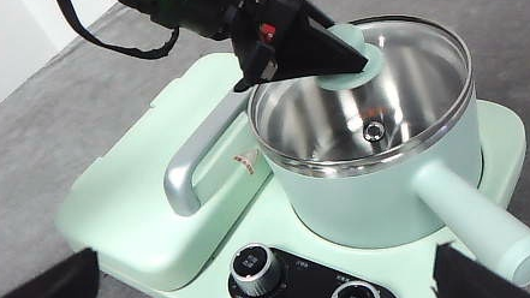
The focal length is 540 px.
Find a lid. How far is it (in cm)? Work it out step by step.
Location: (323, 129)
Edges: (276, 161), (458, 38)
Span in pixels = sqrt((458 - 276)^2 + (161 - 38)^2) = 220 px
True span ≈ 15.0 cm
Depth = focal length * true span / span in pixels = 540 * 15.0 / 220 = 36.8 cm
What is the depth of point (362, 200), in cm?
35.0
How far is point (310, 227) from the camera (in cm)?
41.2
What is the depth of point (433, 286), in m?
0.350
